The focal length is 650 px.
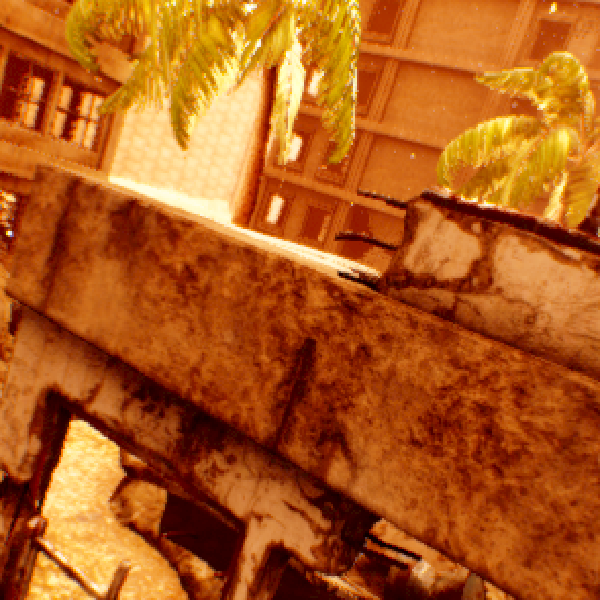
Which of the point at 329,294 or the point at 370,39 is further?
the point at 370,39

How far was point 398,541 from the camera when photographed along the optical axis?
24.6ft

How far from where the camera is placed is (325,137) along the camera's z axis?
101 ft

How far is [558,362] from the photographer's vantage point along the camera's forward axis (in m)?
1.92

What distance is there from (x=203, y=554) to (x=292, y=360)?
3053mm

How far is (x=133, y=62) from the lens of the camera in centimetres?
1756

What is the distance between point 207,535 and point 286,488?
8.88ft

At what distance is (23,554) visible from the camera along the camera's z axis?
3448 millimetres

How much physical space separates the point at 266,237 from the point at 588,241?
6.97 ft

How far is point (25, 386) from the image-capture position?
3.43m

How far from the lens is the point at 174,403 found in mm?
2864

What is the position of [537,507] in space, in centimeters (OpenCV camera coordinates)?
(70, 61, 182)

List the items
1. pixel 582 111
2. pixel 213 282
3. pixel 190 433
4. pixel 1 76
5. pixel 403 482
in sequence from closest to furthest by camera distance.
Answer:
pixel 403 482 < pixel 213 282 < pixel 190 433 < pixel 1 76 < pixel 582 111

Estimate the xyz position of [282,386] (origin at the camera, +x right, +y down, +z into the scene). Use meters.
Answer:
(-0.06, 0.33, 2.39)

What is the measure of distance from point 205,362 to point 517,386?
4.10 ft

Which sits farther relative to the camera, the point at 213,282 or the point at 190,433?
the point at 190,433

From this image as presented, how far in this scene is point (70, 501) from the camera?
7771 millimetres

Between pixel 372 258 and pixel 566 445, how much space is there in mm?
26965

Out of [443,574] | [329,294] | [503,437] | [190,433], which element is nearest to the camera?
[503,437]

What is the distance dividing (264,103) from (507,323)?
12.9 meters

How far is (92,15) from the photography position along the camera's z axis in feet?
46.2

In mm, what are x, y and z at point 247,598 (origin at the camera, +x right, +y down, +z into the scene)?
(-201, 1193, 2512)

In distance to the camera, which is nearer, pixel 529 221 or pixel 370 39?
pixel 529 221
